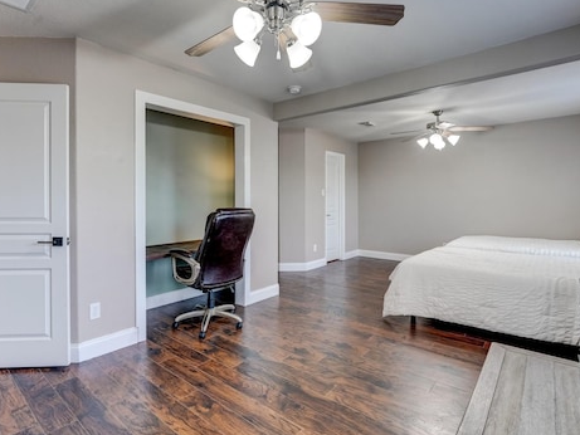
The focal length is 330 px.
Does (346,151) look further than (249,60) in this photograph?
Yes

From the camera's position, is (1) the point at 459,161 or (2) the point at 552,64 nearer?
(2) the point at 552,64

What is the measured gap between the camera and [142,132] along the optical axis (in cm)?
272

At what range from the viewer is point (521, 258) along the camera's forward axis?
11.6ft

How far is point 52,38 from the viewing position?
2.26 meters

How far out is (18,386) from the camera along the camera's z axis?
205 centimetres

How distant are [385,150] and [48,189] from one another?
19.0 ft

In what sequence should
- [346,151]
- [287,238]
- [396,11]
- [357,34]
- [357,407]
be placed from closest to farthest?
[396,11] < [357,407] < [357,34] < [287,238] < [346,151]

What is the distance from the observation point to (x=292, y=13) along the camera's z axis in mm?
1672

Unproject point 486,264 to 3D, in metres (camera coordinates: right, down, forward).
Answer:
(1.80, 0.43, 3.23)

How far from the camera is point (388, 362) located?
8.44ft

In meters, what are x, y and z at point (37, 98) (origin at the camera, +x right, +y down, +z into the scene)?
(-1.84, -0.86, 2.18)

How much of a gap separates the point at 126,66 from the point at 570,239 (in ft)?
20.3

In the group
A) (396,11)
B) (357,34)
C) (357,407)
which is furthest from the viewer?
(357,34)

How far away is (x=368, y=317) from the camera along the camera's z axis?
3.49 m

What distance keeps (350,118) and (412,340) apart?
308 cm

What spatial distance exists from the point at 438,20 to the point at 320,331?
2641 mm

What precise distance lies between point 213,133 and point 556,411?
411 centimetres

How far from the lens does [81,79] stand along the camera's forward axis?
2.32 m

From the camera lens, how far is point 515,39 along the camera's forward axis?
8.48 feet

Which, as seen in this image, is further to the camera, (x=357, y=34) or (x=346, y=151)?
(x=346, y=151)

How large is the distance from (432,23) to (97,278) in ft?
10.2

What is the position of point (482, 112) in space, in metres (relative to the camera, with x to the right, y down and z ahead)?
(2.59, -1.44, 4.64)
